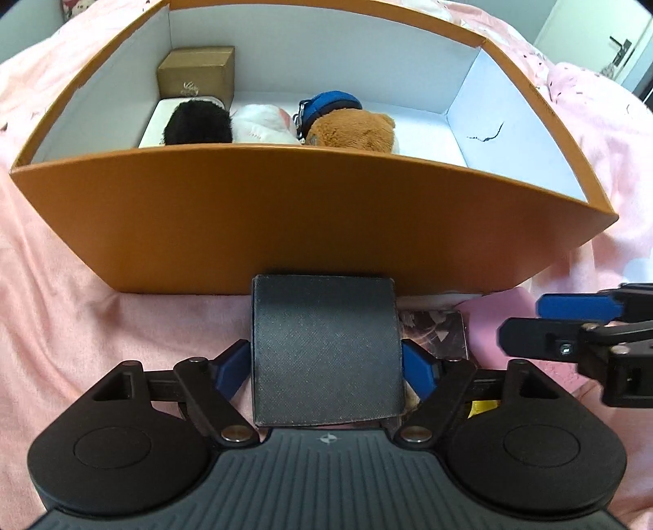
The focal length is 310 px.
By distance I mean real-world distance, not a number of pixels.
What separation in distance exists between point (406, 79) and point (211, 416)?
30.9cm

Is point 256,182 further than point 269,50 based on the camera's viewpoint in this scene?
No

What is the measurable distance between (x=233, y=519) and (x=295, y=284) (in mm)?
100

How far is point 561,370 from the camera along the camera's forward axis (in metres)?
0.15

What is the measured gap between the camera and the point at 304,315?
129 millimetres

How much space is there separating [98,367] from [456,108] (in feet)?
1.22

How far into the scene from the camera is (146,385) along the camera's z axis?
76 millimetres

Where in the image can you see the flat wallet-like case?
(324, 347)

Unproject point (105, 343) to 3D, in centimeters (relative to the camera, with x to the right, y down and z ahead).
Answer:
(-11.4, 3.5, 12.5)

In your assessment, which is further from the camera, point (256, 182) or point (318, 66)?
point (318, 66)

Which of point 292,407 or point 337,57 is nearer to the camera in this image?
point 292,407

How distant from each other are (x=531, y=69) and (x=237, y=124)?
0.88 metres

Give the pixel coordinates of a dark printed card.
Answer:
(437,332)

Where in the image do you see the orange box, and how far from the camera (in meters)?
(285, 220), 0.103 meters

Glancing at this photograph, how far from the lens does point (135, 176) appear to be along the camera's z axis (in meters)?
0.07

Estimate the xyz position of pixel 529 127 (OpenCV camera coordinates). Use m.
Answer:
(0.158, -0.115, 0.177)

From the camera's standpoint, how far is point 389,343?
0.13 metres

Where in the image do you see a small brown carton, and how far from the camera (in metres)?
(197, 74), 0.182 metres

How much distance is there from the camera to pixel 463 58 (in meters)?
0.22

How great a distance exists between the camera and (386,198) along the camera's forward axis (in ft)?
0.31

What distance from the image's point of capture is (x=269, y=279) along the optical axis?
129mm
